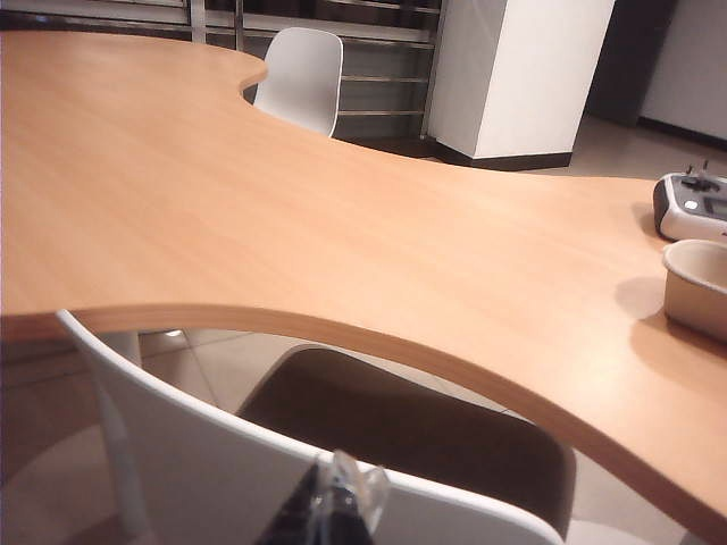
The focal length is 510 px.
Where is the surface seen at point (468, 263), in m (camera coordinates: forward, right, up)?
(0.513, 0.095, 0.010)

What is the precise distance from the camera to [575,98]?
3536mm

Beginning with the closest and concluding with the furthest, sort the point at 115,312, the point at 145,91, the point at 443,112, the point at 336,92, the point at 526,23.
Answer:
the point at 115,312
the point at 145,91
the point at 336,92
the point at 526,23
the point at 443,112

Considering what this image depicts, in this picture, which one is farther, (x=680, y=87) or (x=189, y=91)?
(x=680, y=87)

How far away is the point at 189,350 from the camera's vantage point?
1.540 m

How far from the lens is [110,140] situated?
0.733 meters

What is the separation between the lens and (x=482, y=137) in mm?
3336

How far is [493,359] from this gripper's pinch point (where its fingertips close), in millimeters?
303

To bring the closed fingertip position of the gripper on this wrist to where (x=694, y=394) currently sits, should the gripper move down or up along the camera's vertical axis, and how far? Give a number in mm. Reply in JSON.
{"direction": "down", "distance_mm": 48}

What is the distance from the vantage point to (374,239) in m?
0.540

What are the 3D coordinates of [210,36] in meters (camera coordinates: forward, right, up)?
(2.810, -0.880, 1.286)

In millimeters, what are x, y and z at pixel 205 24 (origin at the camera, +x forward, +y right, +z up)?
(2750, -891, 1325)

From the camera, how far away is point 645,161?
3911 millimetres

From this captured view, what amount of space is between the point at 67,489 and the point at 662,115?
5566 mm

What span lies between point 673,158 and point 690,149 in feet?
1.613

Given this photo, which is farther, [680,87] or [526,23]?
[680,87]

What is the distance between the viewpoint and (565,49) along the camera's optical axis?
3288mm

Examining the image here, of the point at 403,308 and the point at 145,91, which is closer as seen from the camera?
the point at 403,308

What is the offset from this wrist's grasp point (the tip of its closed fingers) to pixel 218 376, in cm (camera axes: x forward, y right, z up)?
(135.4, -42.4, -25.0)

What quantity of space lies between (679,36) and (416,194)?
5.332 metres

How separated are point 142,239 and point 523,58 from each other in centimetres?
319.7

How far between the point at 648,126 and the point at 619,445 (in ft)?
18.512

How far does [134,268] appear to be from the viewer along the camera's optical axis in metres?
0.438

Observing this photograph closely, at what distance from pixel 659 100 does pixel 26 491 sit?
5661 millimetres

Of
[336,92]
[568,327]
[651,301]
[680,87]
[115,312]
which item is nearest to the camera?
[115,312]

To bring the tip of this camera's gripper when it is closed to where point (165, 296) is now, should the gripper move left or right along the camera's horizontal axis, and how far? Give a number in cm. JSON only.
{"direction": "left", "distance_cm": 15.3}

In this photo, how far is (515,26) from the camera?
304.5 cm
